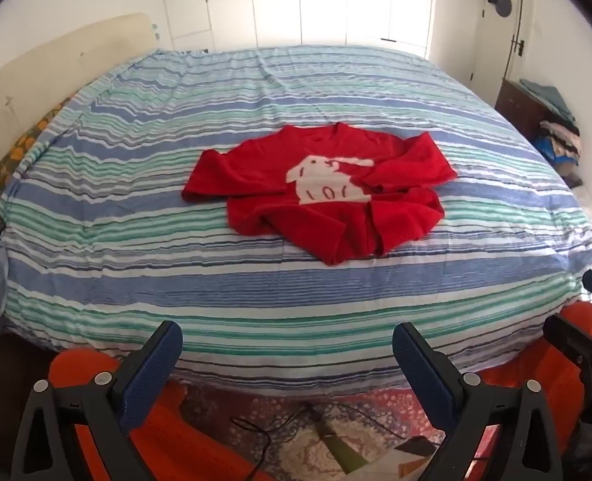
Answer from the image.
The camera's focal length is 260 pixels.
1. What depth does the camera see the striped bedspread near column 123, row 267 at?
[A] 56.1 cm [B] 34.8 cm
B
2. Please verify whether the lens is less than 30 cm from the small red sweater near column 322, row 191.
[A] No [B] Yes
A
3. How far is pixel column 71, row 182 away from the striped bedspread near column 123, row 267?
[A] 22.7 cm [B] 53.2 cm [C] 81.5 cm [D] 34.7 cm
D
